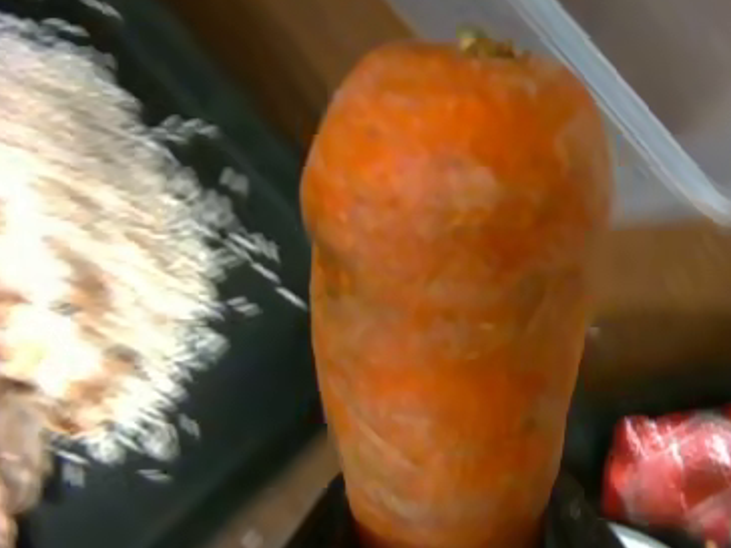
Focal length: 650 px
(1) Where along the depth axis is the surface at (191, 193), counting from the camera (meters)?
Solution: 0.251 meters
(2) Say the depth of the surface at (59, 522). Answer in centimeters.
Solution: 23.9 centimeters
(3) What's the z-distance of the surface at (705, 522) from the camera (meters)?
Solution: 0.256 meters
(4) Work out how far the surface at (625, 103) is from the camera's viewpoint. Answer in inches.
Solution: 6.9 inches
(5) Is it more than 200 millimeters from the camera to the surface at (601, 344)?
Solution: yes
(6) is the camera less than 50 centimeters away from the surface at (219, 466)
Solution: yes
